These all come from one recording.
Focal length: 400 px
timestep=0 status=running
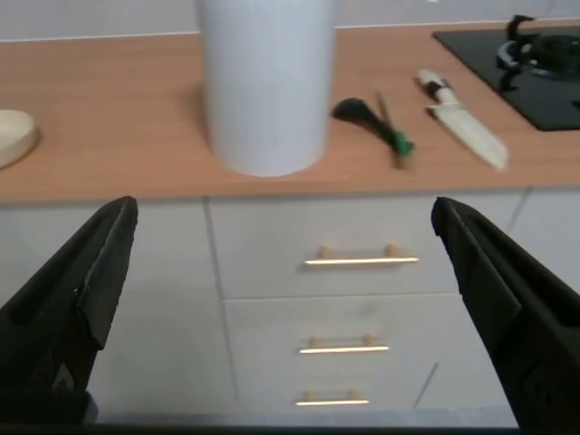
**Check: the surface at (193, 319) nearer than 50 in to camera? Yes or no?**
yes

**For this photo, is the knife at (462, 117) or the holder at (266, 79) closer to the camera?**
It looks like the holder is nearer.

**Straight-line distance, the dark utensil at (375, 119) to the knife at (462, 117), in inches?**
Roughly 4.6 in in a straight line.

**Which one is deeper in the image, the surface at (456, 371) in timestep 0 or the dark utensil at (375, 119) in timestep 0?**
The surface at (456, 371) in timestep 0 lies farther out.

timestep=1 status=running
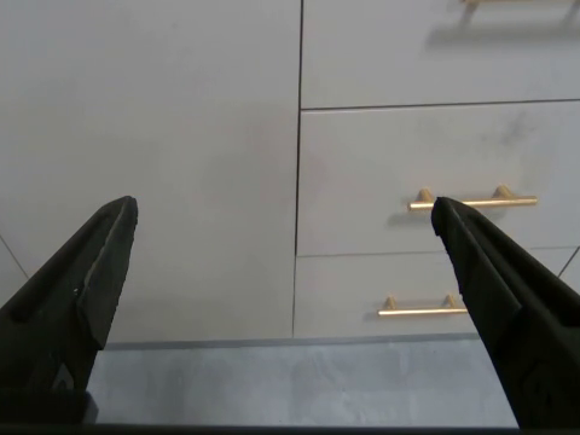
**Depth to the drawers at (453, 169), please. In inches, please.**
Estimated at 18.0 in.

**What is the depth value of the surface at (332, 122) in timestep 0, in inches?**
Around 20.8 in.

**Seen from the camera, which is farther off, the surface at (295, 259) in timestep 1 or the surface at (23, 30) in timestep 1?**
The surface at (295, 259) in timestep 1 is farther.

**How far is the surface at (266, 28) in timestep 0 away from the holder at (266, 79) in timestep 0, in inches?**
Roughly 1.8 in.

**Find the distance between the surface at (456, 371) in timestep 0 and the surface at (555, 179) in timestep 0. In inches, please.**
roughly 18.7 in

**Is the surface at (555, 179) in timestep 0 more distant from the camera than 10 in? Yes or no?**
yes

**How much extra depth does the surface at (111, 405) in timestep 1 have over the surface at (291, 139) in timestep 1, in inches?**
It's 10.2 in farther away.

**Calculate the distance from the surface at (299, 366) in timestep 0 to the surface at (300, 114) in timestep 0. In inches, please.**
Looks like 20.2 in.

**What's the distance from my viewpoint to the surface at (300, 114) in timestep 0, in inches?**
15.8 in.

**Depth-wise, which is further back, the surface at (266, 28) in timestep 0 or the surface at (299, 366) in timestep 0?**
The surface at (299, 366) in timestep 0, I'd say.

